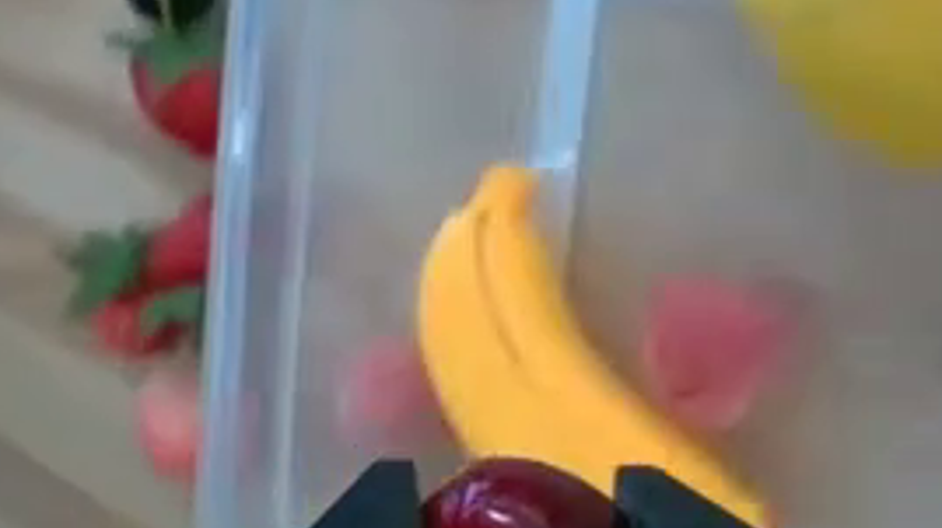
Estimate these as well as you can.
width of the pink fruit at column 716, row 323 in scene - 29 mm
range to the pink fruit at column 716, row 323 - 230 mm
